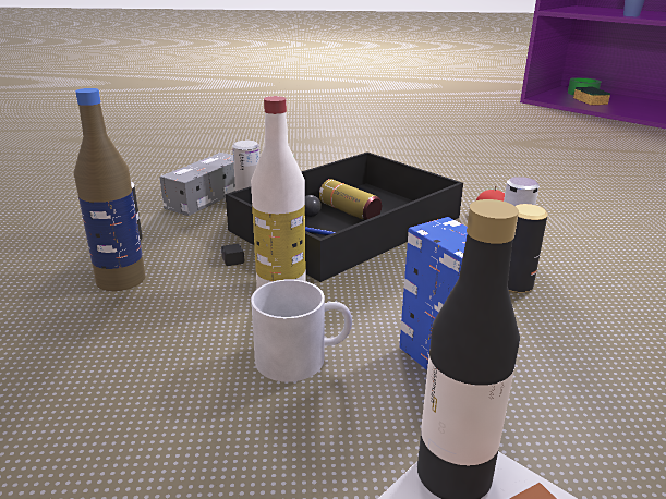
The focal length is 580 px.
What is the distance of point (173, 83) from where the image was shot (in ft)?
7.501

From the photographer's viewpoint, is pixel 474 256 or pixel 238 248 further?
pixel 238 248

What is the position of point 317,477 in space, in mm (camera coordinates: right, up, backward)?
(-16, -233, -595)

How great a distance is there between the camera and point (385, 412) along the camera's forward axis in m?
0.680

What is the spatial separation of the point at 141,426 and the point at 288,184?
14.05 inches

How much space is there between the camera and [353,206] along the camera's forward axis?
3.714 ft

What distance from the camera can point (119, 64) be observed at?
2.622 m

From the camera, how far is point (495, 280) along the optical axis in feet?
1.215

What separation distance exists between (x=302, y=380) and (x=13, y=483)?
323 millimetres

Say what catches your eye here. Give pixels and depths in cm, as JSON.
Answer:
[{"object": "mug", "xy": [294, 337], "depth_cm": 69.6}, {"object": "can", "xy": [527, 247], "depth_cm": 87.7}, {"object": "plug", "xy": [232, 254], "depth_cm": 97.9}, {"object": "bottle", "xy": [278, 203], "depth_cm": 80.6}]

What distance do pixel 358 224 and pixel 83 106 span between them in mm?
444

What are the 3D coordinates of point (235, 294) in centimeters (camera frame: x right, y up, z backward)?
(-15.1, -7.0, -90.6)

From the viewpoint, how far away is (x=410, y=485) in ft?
1.502

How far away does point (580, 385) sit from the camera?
2.381 ft

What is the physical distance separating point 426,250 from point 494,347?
314 millimetres

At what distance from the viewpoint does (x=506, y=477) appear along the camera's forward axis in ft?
1.526

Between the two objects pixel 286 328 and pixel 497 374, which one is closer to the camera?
pixel 497 374

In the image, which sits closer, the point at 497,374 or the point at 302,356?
the point at 497,374
